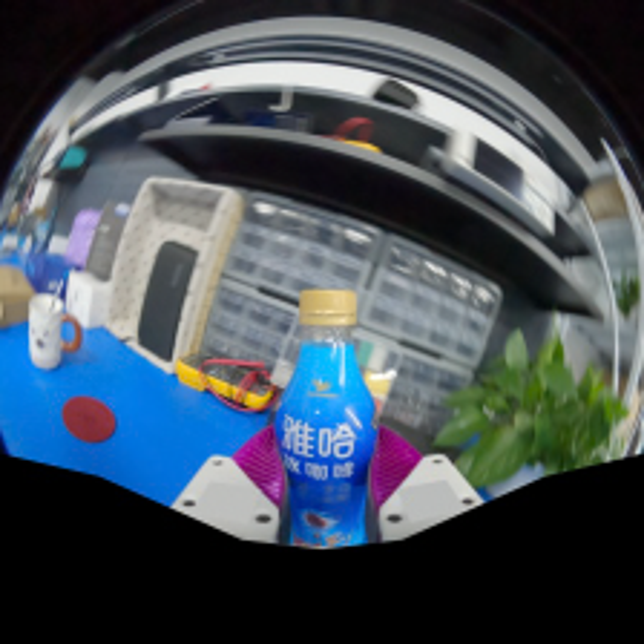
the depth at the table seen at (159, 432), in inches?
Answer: I'd say 9.6 in.
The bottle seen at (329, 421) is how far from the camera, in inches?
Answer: About 3.9 in from the camera.
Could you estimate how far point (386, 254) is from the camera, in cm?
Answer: The depth is 44.1 cm.
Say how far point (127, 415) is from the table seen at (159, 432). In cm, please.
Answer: approx 5.4 cm
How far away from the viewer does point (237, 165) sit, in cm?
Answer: Depth: 48.7 cm.
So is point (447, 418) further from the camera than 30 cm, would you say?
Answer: yes
